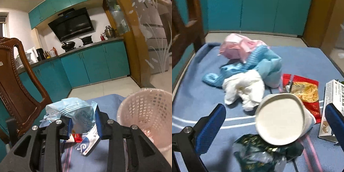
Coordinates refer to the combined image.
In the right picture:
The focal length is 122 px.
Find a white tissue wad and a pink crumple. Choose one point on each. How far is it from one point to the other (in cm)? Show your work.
White tissue wad: pixel (244, 89), depth ≈ 18.2 cm
Pink crumple: pixel (236, 46), depth ≈ 20.1 cm
Difference in the image plane ≈ 7.4 cm
Depth difference = 20.1 - 18.2 = 1.9 cm
Total distance = √(difference in the image plane² + depth difference²) = √(7.4² + 1.9²) = 7.6 cm
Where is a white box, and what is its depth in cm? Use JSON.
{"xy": [336, 99], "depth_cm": 20.3}
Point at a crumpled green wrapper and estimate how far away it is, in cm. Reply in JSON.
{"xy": [260, 156], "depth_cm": 9.8}
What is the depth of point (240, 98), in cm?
20.7
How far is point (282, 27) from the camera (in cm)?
149.7
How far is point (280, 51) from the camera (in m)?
0.357
